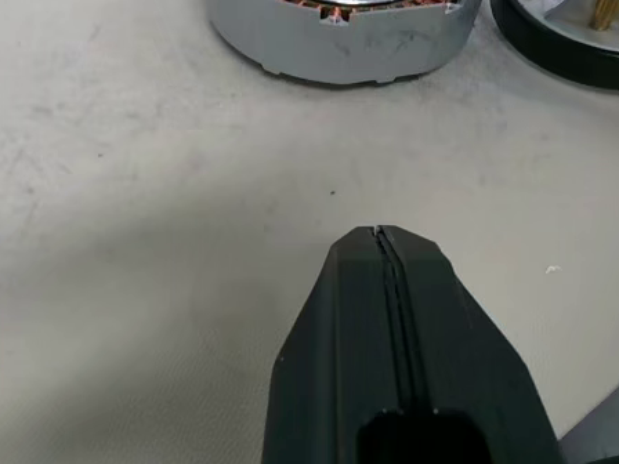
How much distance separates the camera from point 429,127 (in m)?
0.159

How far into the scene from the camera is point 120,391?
0.377ft

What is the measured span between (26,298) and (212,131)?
64 millimetres

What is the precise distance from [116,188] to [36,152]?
0.027 m

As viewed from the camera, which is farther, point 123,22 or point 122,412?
point 123,22

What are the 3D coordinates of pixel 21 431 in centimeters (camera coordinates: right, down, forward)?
(-5.6, 3.9, 11.0)

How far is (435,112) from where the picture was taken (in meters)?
0.163

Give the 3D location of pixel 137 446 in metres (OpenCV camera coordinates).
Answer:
(-0.033, 0.042, 0.109)

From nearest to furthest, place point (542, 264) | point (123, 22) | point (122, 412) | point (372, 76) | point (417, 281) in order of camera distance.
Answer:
point (417, 281) → point (122, 412) → point (542, 264) → point (372, 76) → point (123, 22)

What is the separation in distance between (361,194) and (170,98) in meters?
0.065

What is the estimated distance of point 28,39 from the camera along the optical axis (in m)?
0.175

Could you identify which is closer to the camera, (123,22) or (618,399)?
(618,399)

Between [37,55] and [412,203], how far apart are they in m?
0.126

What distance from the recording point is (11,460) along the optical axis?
10.7cm

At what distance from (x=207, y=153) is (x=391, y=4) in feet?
0.228

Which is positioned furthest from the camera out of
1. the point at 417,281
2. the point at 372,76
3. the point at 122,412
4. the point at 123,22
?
the point at 123,22

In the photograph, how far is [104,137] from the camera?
154 mm

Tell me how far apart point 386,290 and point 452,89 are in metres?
0.115

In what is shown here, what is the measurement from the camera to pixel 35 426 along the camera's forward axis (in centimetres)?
11.1

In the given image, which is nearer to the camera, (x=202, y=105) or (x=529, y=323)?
(x=529, y=323)

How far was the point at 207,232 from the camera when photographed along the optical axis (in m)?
0.137

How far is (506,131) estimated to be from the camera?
6.26 inches

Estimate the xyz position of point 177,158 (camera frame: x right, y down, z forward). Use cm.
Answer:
(-3.6, -2.0, 15.0)
